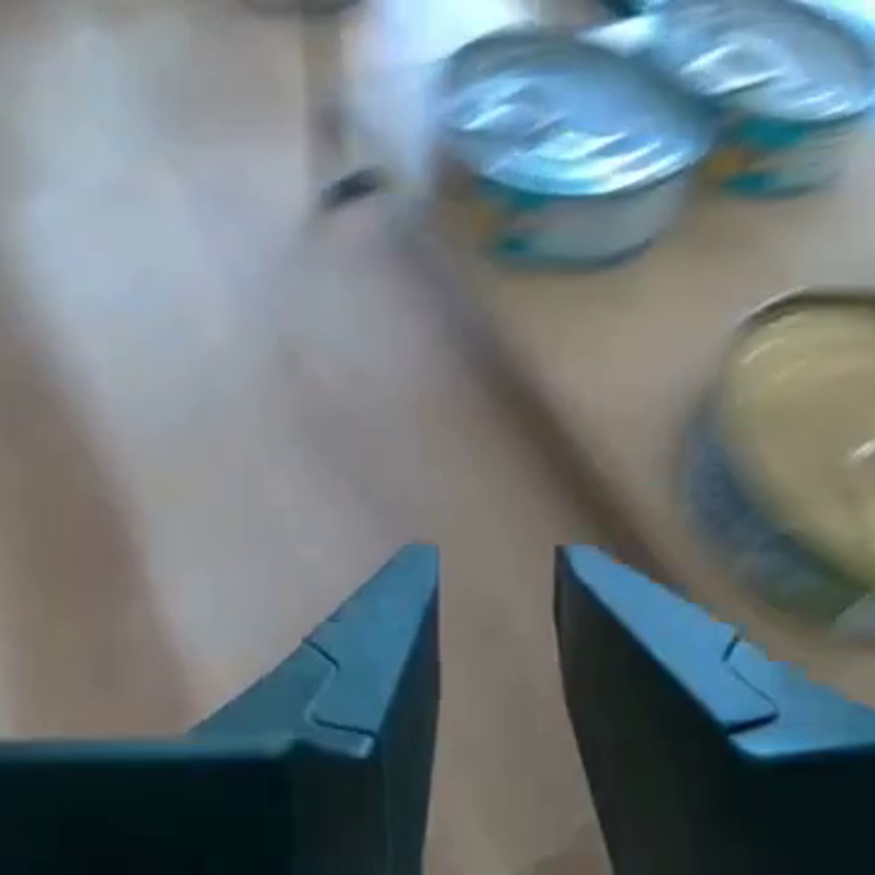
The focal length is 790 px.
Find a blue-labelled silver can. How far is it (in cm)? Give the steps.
Position in the image: (572, 144)
Edges: (437, 117), (686, 191)
Span in the image = √((686 - 437)² + (191 - 117)²) = 260 px
Actual span ≈ 8.0 cm
Distance from the camera = focal length · actual span / span in the image = 790 · 8.0 / 260 = 24.3 cm
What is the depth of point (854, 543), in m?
0.166
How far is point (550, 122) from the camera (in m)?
0.243
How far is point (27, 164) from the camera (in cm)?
32.3
